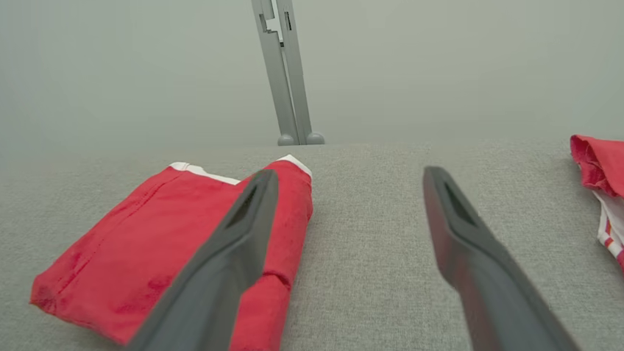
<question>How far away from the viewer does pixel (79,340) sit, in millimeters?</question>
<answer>Pixel (79,340) sits about 264 mm away.</answer>
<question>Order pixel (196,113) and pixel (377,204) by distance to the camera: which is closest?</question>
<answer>Pixel (377,204).</answer>
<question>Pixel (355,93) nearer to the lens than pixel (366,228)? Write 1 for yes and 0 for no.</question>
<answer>0</answer>
